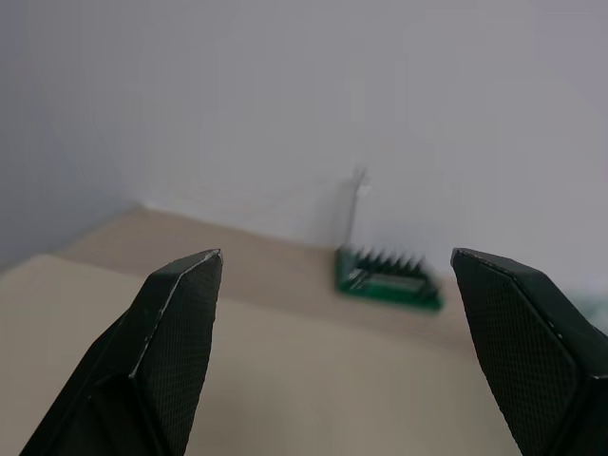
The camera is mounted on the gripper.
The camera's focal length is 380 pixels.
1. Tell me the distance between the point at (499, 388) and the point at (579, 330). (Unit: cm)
2.4 cm
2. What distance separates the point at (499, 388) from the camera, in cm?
7.8 cm
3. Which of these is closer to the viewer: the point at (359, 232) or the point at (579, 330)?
the point at (579, 330)
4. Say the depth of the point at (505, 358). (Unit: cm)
7.5 cm
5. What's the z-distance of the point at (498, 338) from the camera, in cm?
7.9 cm
